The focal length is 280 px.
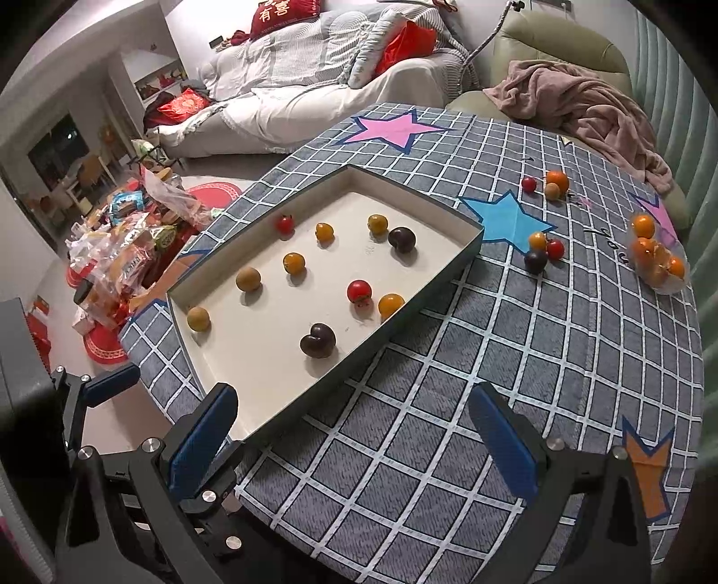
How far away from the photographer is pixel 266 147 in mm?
1343

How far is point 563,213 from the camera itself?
27.9 cm

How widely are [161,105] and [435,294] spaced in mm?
2864

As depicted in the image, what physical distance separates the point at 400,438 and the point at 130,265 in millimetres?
727

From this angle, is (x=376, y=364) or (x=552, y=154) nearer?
(x=376, y=364)

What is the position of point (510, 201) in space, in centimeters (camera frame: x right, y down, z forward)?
(21.1, -14.1, 30.4)

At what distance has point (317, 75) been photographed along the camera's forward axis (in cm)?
127.0

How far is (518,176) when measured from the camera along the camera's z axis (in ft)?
1.090

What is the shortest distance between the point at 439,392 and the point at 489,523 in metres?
0.116

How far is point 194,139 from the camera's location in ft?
5.276

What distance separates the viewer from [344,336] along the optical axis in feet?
0.784

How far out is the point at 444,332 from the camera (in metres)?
0.226

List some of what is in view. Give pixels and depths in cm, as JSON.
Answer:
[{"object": "tray", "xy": [404, 280], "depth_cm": 26.0}]

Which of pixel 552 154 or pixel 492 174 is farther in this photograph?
pixel 552 154

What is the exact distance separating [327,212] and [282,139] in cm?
122.4

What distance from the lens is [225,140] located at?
4.845ft

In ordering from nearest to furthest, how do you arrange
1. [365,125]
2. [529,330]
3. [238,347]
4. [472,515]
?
[472,515], [529,330], [238,347], [365,125]

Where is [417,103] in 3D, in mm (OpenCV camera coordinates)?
(232, -727, 771)
